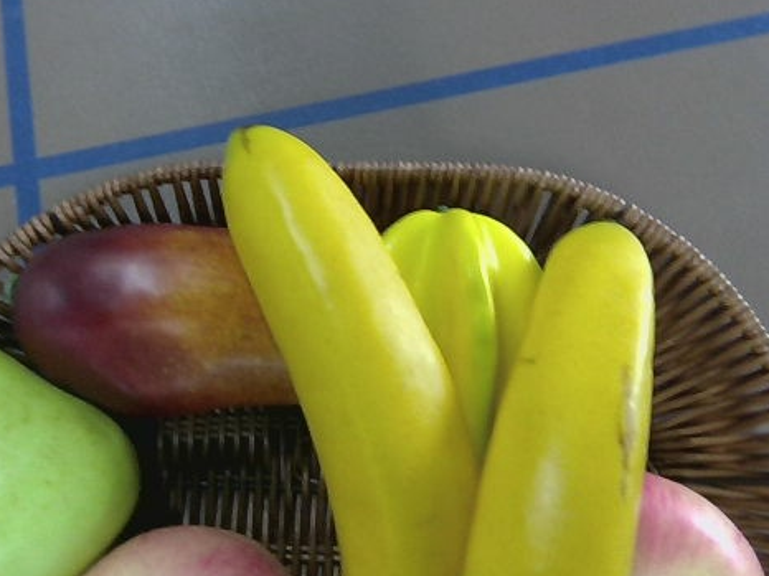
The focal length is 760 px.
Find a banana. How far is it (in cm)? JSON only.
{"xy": [370, 373], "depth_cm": 20.3}
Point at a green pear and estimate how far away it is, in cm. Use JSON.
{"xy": [14, 479], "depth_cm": 22.1}
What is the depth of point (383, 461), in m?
0.197
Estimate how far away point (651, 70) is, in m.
0.337
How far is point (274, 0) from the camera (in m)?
0.346
